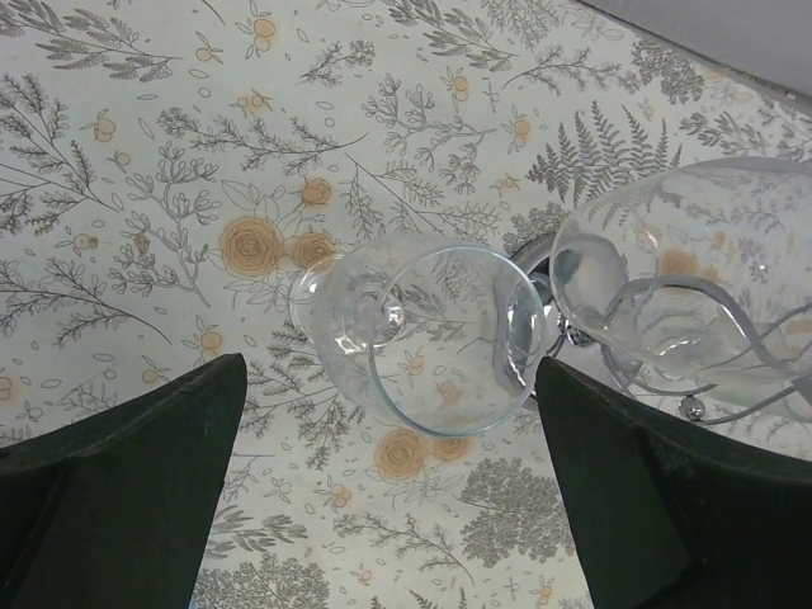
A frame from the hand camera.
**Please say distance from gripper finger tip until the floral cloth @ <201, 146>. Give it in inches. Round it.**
9 inches

